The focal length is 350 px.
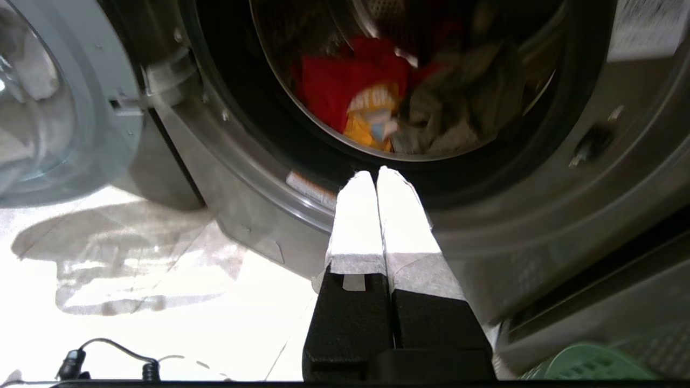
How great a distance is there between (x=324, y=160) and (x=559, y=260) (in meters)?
0.341

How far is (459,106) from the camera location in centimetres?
57.1

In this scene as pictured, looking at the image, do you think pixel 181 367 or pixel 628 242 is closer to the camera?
pixel 628 242

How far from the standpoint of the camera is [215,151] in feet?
1.753

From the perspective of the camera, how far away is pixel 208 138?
52.6 centimetres

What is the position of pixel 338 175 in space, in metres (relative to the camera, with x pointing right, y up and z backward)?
(-0.014, 0.032, -0.530)

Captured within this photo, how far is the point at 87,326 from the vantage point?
72.2 cm

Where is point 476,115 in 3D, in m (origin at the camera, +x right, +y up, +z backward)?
(0.212, 0.134, -0.572)

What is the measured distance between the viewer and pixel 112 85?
394 millimetres

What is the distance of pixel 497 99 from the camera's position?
1.834 feet

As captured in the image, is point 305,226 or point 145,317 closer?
point 305,226

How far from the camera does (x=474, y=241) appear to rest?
45.5cm

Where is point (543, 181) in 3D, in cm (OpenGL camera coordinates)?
(20.7, 1.6, -36.7)

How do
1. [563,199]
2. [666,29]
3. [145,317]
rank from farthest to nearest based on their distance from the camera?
[145,317], [563,199], [666,29]

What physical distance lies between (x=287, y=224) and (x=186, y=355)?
1.168 feet

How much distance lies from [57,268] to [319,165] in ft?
2.301

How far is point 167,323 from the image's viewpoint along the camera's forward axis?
2.396 ft

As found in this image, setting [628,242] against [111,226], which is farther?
[111,226]

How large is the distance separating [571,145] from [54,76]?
21.18 inches

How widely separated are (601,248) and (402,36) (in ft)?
2.029

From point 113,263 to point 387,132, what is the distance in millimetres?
698

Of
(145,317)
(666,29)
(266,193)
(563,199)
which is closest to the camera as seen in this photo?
(666,29)

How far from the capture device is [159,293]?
0.765m
